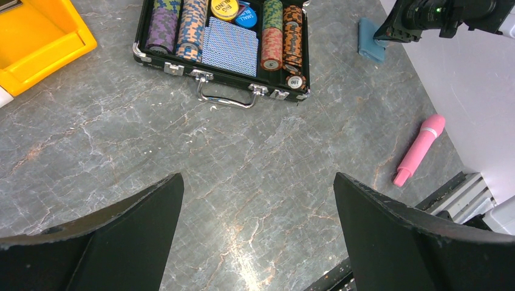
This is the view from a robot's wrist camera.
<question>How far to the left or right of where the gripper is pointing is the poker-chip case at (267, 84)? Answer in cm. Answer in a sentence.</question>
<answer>The lateral offset of the poker-chip case at (267, 84) from the gripper fingertips is 1.3 centimetres right.</answer>
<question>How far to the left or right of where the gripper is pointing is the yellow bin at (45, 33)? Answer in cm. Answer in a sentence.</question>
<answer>The lateral offset of the yellow bin at (45, 33) from the gripper fingertips is 28.8 centimetres left.</answer>
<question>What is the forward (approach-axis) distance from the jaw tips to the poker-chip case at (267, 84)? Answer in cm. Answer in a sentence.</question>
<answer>For the fingertips to be even with the poker-chip case at (267, 84), the arm must advance 28.4 centimetres.</answer>
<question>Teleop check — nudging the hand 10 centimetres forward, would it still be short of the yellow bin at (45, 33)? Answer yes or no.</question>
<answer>Yes</answer>
